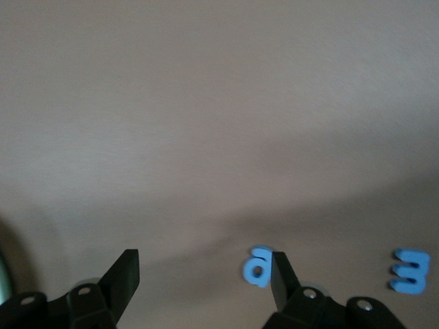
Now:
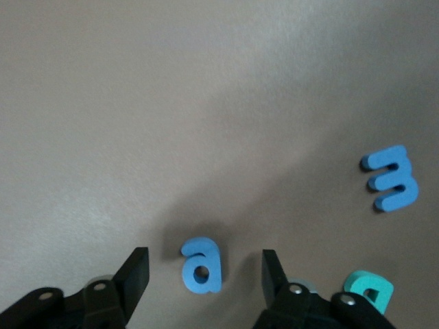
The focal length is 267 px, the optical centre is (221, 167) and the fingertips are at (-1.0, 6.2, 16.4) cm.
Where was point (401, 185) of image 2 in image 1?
[414, 279]
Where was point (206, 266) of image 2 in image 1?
[261, 267]
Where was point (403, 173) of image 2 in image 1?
[419, 273]
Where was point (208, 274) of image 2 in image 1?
[261, 272]
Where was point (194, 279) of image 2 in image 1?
[251, 274]
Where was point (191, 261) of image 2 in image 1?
[251, 261]
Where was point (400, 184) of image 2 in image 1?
[413, 278]
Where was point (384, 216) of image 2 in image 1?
[392, 293]
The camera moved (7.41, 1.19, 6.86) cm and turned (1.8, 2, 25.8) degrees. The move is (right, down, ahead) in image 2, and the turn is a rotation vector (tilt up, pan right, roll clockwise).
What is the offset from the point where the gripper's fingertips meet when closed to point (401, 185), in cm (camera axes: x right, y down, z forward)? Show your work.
Match in image 1: (414, 279)
Lens distortion: small, but there's too little parallax to triangulate reliably
Depth by eye: about 15.7 cm
Right of the camera = (x - centre x) * depth / focal length = (401 - 221) * 15.7 / 267 = 10.6 cm
Down from the camera = (y - centre y) * depth / focal length = (185 - 167) * 15.7 / 267 = 1.1 cm
Offset = (right, down, depth) - fingertips = (10.6, 1.1, 15.7) - (-1.0, 6.2, 16.4) = (11.6, -5.1, -0.7) cm
If I closed now, would that point be between the fingertips? no
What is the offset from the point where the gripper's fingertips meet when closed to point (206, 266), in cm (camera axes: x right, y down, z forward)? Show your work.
Match in image 1: (261, 267)
Lens distortion: small
Without the rotation = (261, 267) rotated by (-1.8, -2, -25.8) degrees = (294, 250)
Shift in x = 294 - 206 = 88 px
Pixels from centre = 294 - 221 = 73 px
Depth = (focal length * move right - pixels from centre * move ahead) / shift = (267 * 7.41 - 73 * 6.86) / 88 = (1978.47 - 500.78) / 88 = 1477.69 / 88 = 16.8 cm
Right of the camera = (x - centre x) * depth / focal length = (206 - 221) * 16.8 / 267 = -0.9 cm
Down from the camera = (y - centre y) * depth / focal length = (266 - 167) * 16.8 / 267 = 6.2 cm
Offset = (right, down, depth) - fingertips = (-0.9, 6.2, 16.8) - (-1.0, 6.2, 16.4) = (0.1, 0.0, 0.4) cm
If I closed now, would that point be between the fingertips? yes
